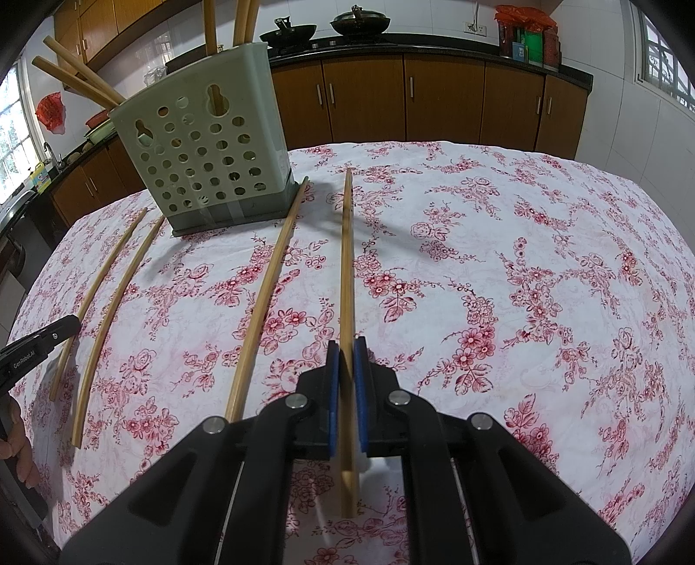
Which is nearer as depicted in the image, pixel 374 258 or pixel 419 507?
pixel 419 507

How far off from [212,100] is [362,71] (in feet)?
3.981

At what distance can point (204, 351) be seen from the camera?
0.141m

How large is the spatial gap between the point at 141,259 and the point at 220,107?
6.70 inches

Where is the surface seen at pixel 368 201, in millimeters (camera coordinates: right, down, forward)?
(19, -70, 219)

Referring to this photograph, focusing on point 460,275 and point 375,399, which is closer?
point 375,399

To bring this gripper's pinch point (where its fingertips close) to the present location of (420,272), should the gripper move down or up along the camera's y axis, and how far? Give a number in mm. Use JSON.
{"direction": "up", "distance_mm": 44}

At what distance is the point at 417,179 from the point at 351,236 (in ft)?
0.347

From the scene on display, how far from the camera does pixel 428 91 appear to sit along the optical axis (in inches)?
39.92

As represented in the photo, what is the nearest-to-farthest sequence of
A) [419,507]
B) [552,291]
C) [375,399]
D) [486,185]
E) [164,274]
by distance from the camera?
[419,507]
[375,399]
[552,291]
[164,274]
[486,185]

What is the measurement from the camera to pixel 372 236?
0.622 ft

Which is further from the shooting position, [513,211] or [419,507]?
[513,211]

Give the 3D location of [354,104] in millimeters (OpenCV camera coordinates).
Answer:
(44, -878, 1096)

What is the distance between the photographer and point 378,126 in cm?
118.7

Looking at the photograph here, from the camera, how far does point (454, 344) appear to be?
0.423 feet

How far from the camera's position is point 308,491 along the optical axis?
0.090 metres

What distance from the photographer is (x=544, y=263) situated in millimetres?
157

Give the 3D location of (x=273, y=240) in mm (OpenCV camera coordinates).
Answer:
(-55, -33, 199)

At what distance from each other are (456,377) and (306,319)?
87mm

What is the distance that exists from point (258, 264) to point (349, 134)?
129.4cm

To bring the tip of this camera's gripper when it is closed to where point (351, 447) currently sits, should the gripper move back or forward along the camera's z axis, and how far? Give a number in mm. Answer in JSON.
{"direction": "back", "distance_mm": 28}

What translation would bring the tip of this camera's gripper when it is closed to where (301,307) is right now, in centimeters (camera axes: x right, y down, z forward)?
(-2.7, -2.3, 2.6)

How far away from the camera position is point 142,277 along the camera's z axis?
0.193 meters

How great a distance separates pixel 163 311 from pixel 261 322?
3.41 inches

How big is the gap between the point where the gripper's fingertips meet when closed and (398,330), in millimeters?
31

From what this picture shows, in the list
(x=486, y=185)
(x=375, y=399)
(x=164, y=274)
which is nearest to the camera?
(x=375, y=399)

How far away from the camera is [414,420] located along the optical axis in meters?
0.066
